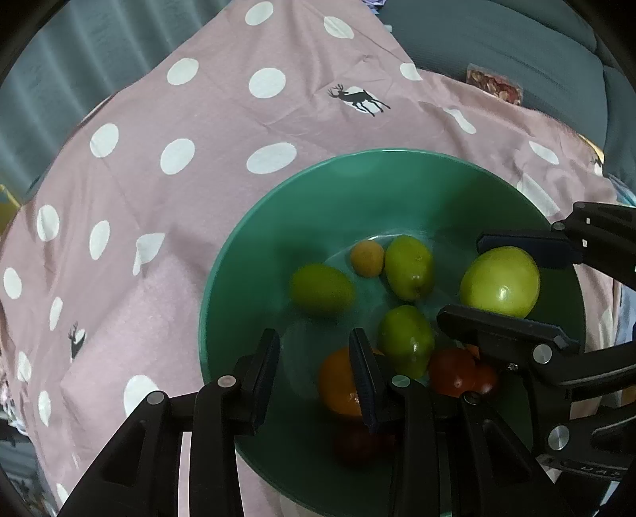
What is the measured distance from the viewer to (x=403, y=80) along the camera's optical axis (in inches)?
13.78

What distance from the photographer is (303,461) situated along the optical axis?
92 mm

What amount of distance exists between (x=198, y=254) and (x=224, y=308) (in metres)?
0.12

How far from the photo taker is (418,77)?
35.3 centimetres

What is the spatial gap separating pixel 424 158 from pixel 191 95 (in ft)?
1.41

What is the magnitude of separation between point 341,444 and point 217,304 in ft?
0.34

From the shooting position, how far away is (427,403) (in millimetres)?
64

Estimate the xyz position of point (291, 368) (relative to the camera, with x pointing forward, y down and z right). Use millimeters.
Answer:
(156, 65, -16)

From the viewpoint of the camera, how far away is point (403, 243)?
16.1 centimetres

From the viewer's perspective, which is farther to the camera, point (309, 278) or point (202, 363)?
point (309, 278)

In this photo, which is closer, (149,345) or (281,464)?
(281,464)

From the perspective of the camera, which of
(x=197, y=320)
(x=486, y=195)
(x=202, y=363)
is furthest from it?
(x=197, y=320)

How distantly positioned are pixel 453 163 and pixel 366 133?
8.17 inches

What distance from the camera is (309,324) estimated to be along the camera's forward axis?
0.17 metres

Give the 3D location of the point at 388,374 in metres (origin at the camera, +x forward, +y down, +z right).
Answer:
(0.084, 0.039, 0.027)

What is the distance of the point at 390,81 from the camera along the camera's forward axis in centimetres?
33.9

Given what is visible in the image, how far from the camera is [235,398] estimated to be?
0.07m

